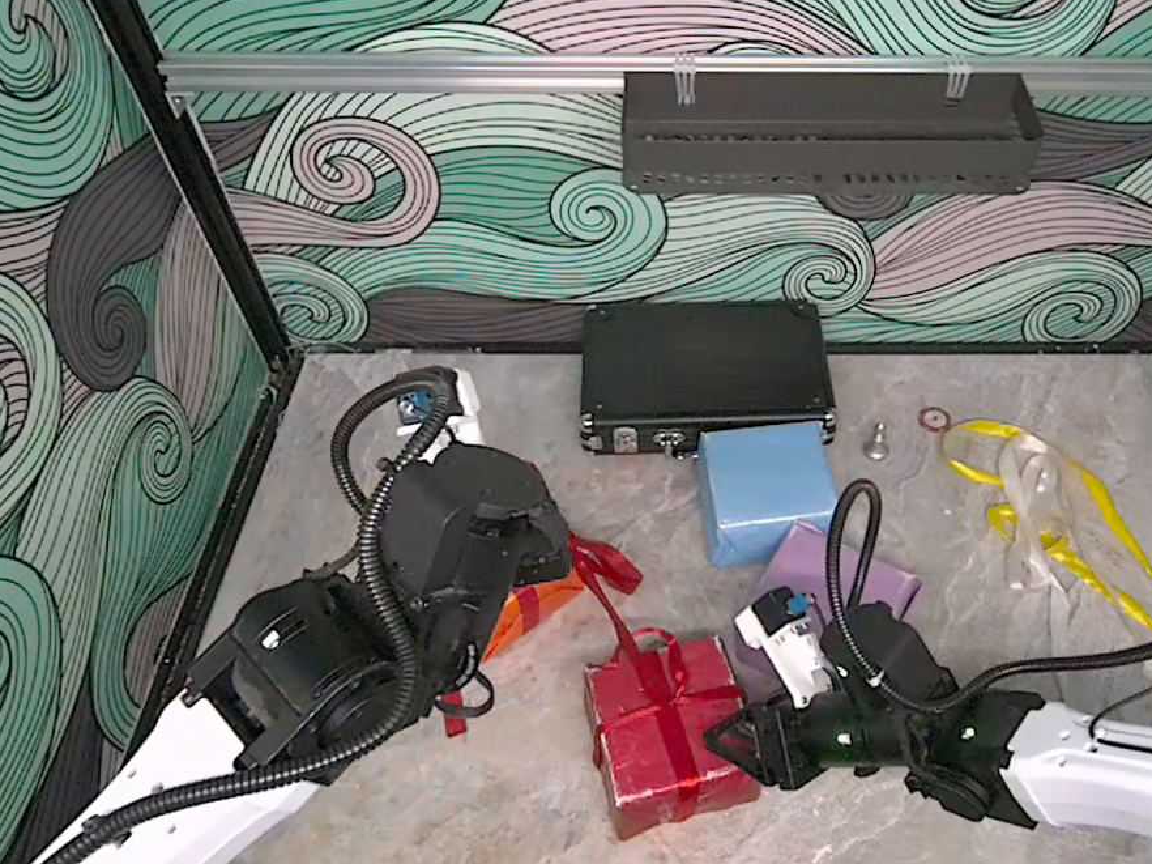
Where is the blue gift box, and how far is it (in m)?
(766, 482), 1.009 m
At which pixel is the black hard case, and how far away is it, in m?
(662, 375), 1.143 m
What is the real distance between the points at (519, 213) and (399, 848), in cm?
69.3
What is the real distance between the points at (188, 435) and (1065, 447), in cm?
101.7
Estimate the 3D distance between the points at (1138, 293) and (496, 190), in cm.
82.1
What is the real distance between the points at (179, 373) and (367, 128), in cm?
34.3
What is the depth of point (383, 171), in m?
1.083
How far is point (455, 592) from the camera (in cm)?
46.5
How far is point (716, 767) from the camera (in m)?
0.805
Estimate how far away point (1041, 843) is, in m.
0.843
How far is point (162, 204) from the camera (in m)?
1.021
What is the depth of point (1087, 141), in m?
1.056
